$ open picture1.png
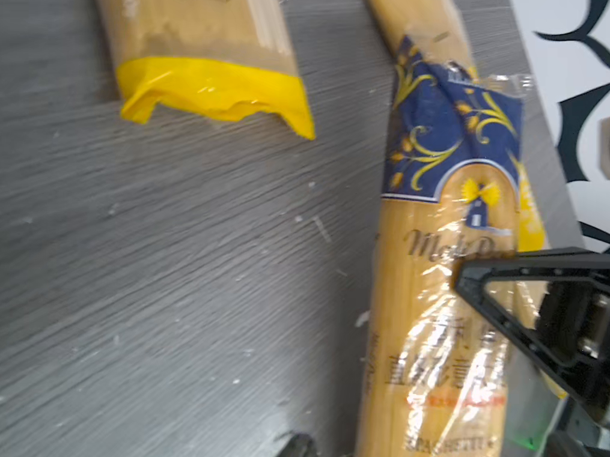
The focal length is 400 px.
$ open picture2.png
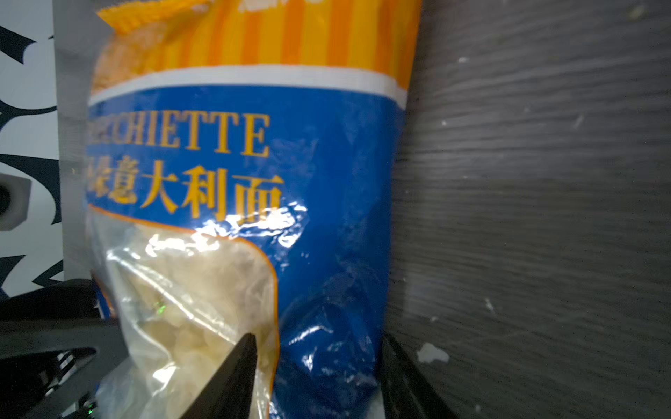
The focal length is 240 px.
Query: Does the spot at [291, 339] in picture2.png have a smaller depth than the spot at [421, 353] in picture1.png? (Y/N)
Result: Y
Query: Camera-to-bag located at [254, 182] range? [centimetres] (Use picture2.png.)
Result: 7.7 centimetres
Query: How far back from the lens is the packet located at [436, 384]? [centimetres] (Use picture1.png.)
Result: 18.5 centimetres
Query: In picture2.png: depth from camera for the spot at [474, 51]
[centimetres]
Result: 7.6 centimetres
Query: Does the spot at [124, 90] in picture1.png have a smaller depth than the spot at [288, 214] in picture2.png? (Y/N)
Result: N
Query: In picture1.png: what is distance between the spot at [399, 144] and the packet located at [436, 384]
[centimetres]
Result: 11.2 centimetres
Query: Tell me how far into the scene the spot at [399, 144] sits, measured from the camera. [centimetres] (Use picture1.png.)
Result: 19.5 centimetres
